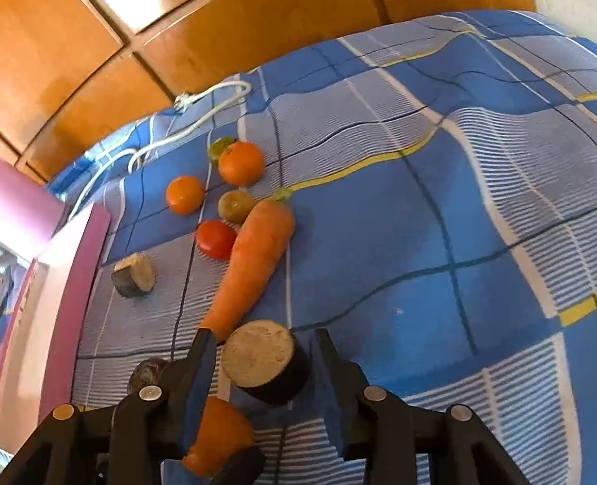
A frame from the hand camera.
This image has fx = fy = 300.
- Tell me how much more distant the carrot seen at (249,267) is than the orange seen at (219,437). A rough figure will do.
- approximately 3 inches
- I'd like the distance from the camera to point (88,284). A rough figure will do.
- approximately 10 inches
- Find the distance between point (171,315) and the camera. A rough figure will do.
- approximately 7 inches
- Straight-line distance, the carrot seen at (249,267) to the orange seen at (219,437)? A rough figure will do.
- approximately 4 inches
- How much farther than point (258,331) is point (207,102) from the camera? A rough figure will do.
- approximately 10 inches
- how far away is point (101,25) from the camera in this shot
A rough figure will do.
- approximately 12 inches
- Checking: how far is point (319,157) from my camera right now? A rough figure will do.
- approximately 9 inches
